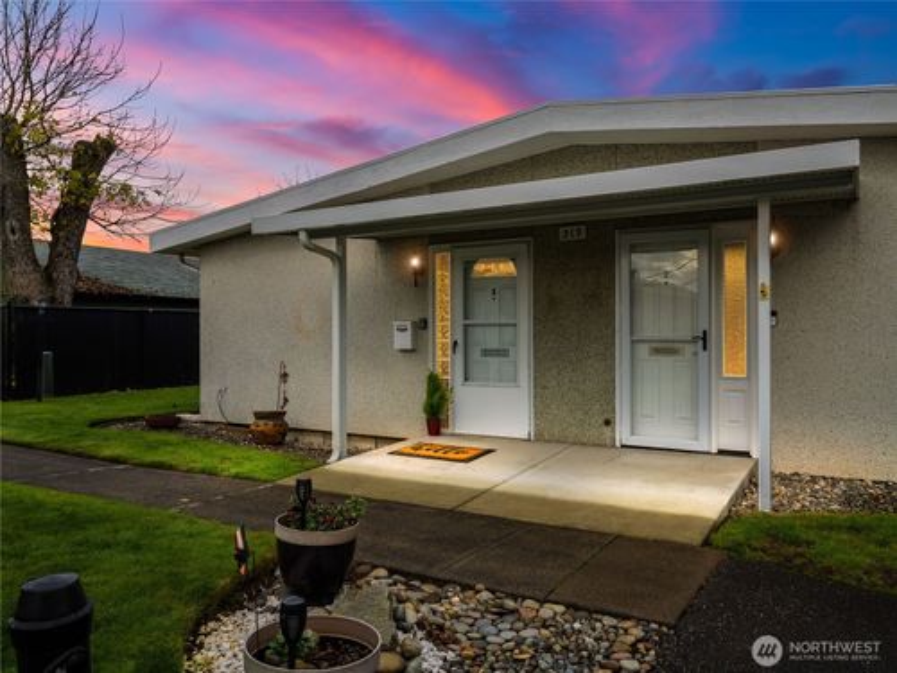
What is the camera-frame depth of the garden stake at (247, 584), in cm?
194.0
